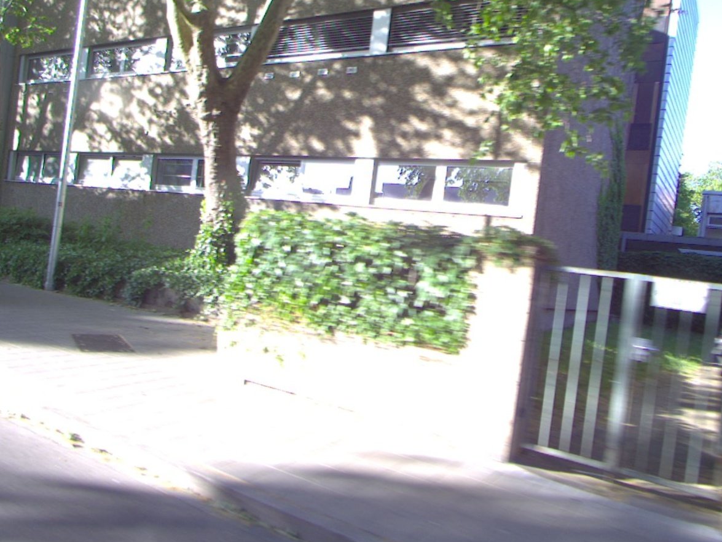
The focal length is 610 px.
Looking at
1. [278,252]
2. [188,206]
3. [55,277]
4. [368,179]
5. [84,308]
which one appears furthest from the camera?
[188,206]

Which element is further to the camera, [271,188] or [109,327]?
[271,188]

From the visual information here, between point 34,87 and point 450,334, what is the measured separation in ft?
81.3

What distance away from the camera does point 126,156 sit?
21.7 meters

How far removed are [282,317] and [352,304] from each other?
0.78 metres

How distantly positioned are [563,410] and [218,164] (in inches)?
329

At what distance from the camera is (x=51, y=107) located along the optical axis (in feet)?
77.4

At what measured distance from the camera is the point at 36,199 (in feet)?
78.3

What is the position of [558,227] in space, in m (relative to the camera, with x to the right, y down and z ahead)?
(4.84, -1.01, 14.74)

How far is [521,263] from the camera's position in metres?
4.67

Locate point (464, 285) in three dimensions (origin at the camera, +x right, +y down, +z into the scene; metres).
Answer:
(0.84, 0.12, 4.93)

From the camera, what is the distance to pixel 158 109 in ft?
66.3

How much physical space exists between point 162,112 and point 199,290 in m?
11.2

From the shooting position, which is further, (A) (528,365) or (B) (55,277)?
(B) (55,277)

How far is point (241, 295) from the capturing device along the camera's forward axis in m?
6.23

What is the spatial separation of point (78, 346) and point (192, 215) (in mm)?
11885

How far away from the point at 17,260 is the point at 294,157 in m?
7.30

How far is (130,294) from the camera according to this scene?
11721 mm

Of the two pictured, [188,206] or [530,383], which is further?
[188,206]

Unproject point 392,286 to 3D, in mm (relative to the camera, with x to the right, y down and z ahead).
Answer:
(279, 132, 5386)

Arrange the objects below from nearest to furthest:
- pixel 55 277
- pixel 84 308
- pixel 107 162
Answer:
pixel 84 308 → pixel 55 277 → pixel 107 162

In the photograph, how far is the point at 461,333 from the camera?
16.1ft

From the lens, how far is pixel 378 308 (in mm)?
5380
